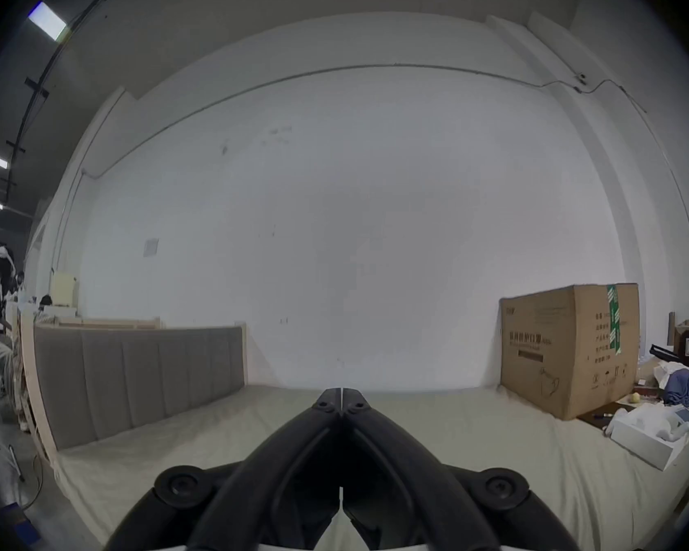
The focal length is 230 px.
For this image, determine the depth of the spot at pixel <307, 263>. 135 centimeters
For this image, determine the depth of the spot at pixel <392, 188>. 136 centimeters
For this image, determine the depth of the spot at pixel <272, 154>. 156 centimeters
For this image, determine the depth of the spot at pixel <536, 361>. 73 centimeters
